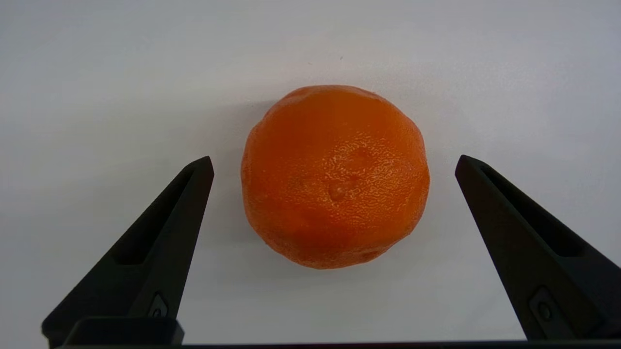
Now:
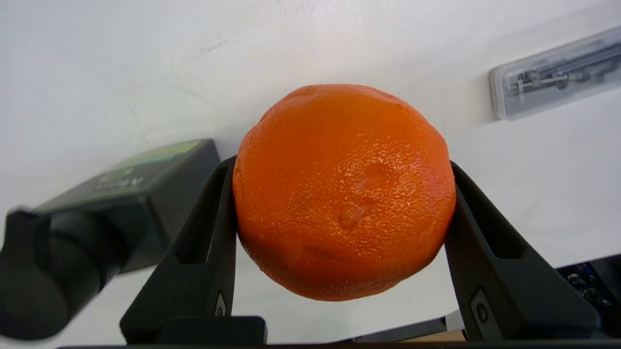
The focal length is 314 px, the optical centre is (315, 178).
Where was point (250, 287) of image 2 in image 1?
out of view
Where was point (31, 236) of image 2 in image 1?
moved
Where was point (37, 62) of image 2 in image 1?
out of view
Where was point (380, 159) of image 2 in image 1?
moved
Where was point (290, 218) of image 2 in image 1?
moved
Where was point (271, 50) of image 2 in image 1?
out of view
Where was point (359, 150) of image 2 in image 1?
moved
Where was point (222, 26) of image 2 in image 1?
out of view
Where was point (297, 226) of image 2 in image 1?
moved
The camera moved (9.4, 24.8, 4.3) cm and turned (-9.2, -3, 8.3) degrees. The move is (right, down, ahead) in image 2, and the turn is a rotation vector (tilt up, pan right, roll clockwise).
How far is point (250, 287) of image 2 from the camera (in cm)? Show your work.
Match in image 1: out of view, so can't triangulate
Estimated depth ≈ 25.9 cm
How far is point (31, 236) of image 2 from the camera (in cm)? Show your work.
Match in image 1: it moved, so can't triangulate
Estimated depth ≈ 8.6 cm
